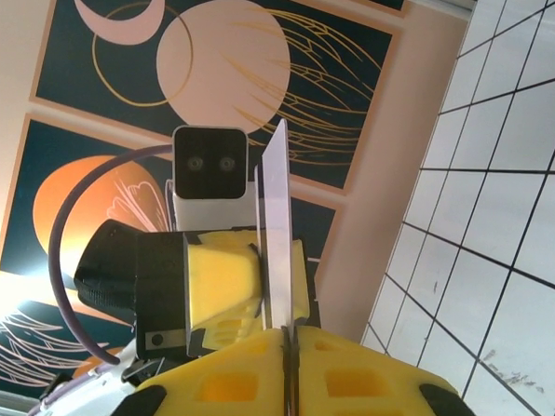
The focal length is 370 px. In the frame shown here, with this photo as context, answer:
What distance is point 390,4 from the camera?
0.680 meters

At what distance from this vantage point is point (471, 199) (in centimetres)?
46.6

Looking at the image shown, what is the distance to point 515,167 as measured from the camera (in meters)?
0.399

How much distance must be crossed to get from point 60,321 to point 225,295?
76.2 cm

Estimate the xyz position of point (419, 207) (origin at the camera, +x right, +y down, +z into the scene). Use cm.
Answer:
(23.8, -0.1, 61.2)

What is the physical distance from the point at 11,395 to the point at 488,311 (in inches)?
35.55

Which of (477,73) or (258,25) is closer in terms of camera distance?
(477,73)

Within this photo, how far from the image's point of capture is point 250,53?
68.8 centimetres

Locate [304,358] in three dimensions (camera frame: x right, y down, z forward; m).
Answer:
(0.005, 0.030, 0.072)

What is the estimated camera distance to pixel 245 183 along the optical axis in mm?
219

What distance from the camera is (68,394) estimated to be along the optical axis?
0.376 m

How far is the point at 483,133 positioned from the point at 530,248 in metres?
0.196

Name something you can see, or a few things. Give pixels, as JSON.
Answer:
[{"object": "credit card", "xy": [275, 218]}]

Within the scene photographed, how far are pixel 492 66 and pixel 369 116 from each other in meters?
0.230

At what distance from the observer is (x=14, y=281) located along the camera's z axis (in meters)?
0.730

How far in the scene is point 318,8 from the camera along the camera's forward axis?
0.680m

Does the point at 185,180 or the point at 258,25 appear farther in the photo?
the point at 258,25

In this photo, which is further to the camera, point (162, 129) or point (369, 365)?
point (162, 129)
